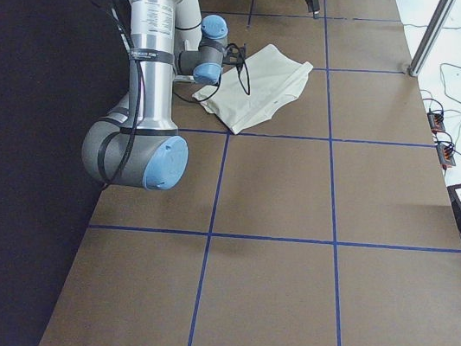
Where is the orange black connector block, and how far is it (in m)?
(436, 120), 1.374 m
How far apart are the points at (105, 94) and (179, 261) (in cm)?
65.8
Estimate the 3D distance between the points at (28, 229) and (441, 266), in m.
1.164
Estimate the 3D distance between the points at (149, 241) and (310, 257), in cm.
50.5
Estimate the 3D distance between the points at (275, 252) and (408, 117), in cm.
77.0
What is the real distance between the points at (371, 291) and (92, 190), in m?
0.981
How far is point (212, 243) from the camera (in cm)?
100.4
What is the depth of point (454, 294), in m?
0.917
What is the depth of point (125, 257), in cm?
97.6
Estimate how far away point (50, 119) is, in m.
0.889
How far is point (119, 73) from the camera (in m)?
1.261
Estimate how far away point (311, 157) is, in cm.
118.7
